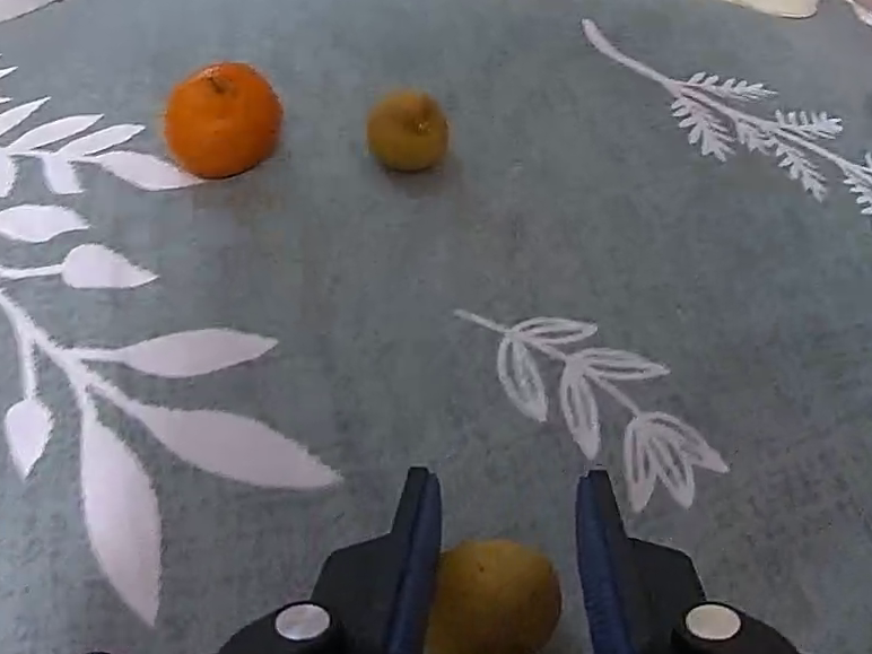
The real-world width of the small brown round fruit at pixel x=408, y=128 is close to 0.03m.
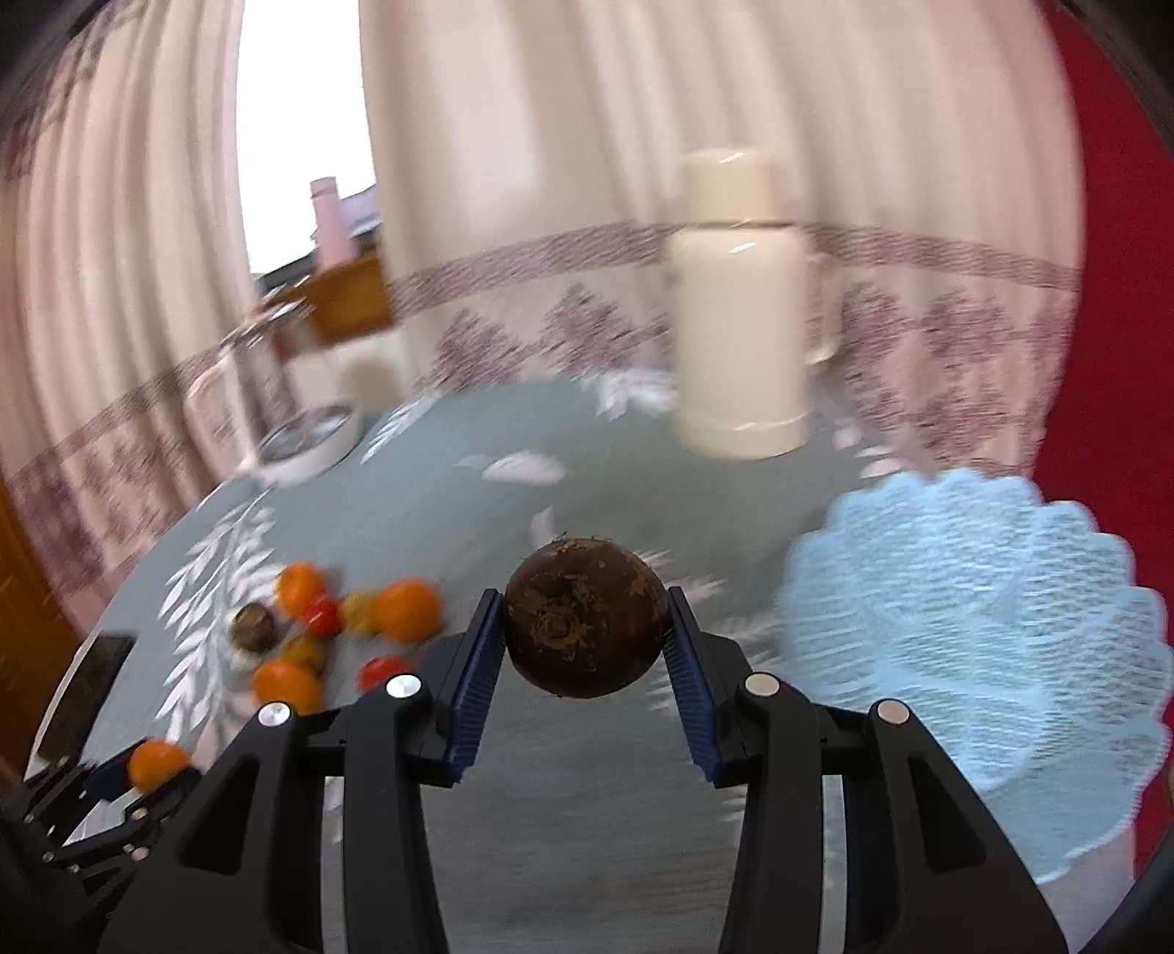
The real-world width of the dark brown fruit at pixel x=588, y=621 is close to 0.04m.
